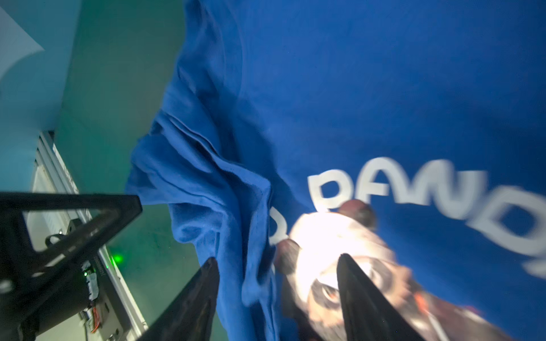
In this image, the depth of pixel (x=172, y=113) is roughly 14 centimetres.
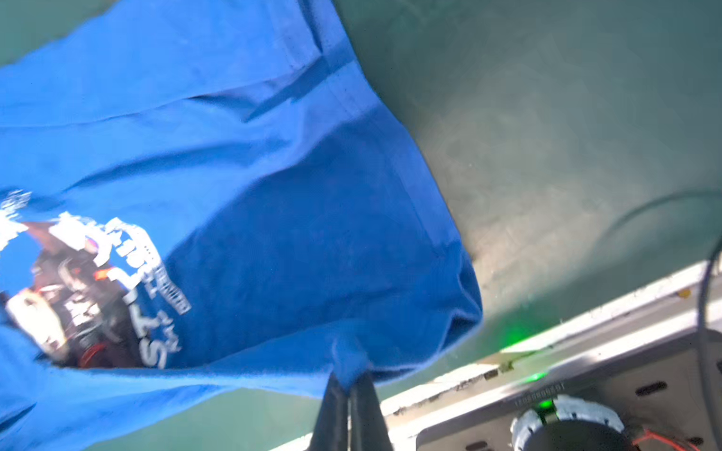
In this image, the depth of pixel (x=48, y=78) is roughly 21 centimetres.
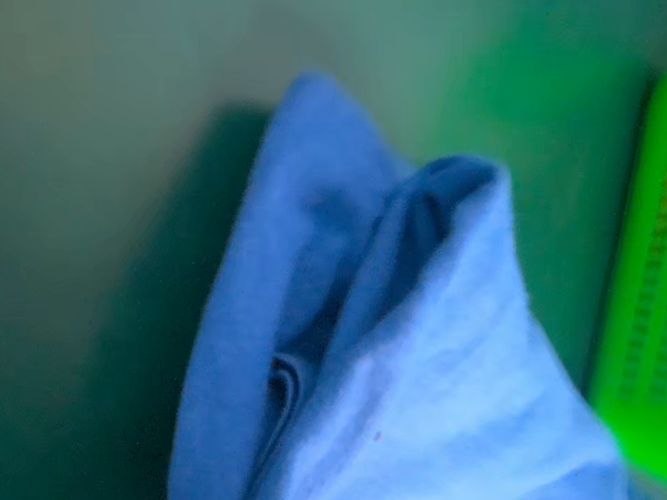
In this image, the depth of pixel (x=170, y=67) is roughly 9 centimetres.
